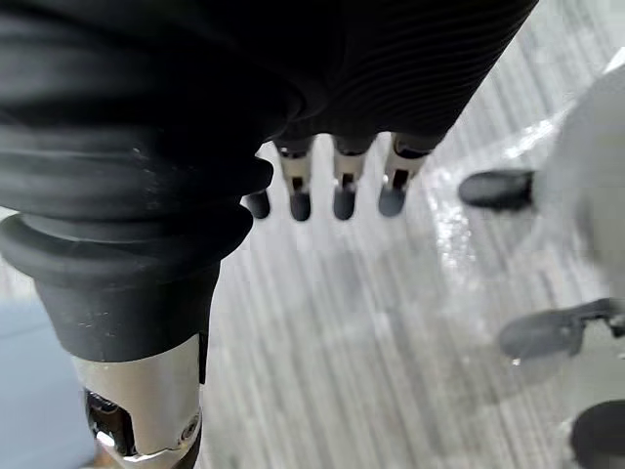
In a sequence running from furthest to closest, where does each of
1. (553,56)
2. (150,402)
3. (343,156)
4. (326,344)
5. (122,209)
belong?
(326,344) → (553,56) → (343,156) → (150,402) → (122,209)

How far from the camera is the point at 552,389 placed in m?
0.476

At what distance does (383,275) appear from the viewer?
0.580 metres

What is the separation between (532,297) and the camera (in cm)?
47.9

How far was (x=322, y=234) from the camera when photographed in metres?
0.630

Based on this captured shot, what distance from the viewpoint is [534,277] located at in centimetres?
47.6

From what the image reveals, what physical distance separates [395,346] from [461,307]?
0.472ft

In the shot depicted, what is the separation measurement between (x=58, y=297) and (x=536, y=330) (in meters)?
0.613

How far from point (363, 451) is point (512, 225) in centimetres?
53.3

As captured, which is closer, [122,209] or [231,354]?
[122,209]

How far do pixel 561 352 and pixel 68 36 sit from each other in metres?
0.645

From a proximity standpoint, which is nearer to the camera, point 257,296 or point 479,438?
point 479,438

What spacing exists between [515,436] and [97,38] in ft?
2.289

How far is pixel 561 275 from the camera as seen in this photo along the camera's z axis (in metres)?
0.461

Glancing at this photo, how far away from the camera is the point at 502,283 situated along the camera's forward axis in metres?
0.496

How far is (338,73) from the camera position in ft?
0.189

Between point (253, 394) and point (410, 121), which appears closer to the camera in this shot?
point (410, 121)

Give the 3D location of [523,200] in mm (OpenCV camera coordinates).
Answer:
(354, -75, 477)

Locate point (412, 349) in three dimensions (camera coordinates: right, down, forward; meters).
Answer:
(0.205, 0.198, 0.566)

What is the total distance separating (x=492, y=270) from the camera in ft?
1.644

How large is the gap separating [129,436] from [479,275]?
21.69 inches

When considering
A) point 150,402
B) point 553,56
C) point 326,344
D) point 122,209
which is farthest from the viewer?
point 326,344

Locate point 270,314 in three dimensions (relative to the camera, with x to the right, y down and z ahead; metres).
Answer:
(-0.086, 0.163, 0.708)
